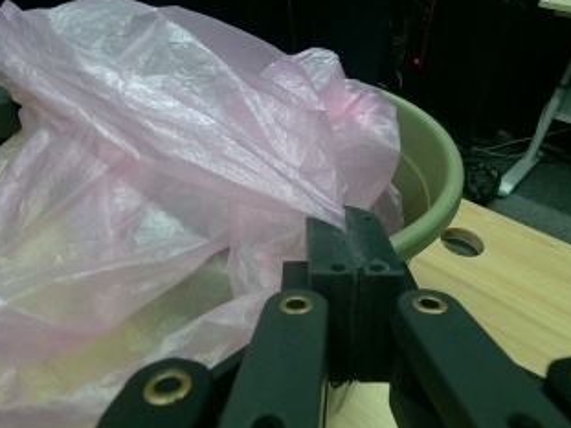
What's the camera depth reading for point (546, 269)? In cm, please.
41.7
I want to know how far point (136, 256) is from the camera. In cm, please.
13.8
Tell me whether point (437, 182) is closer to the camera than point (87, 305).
No.
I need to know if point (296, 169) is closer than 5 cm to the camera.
No.
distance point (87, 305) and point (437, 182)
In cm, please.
17.9
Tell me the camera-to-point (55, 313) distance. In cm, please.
13.4
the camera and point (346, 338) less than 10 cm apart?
Yes.
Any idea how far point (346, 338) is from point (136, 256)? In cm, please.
8.6
